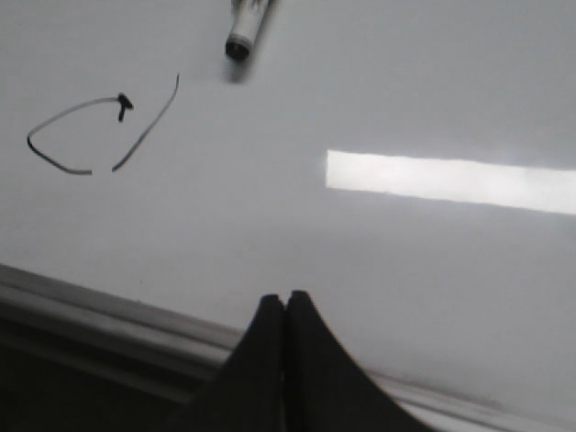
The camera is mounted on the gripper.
How much distance separates the camera from pixel [89, 219] (cm)? -> 26.8 cm.
Okay, pixel [395, 182] versus pixel [348, 23]: which one's closer to the camera? -> Pixel [395, 182].
How far away does pixel [333, 76] sit from the point where this was shot (cm)? -> 27.3 cm.
Estimate the true distance between pixel [395, 182] and pixel [193, 285]. (in cm) -> 12.3 cm.
I need to know which is nearer the camera, pixel [35, 77] or pixel [193, 285]. -> Pixel [193, 285].
Along the viewing direction, how far away is pixel [66, 133] (cm)? -> 29.3 cm.
Find the real distance, not the image one, between pixel [35, 77] and pixel [89, 219]. (in cm) -> 12.4 cm.
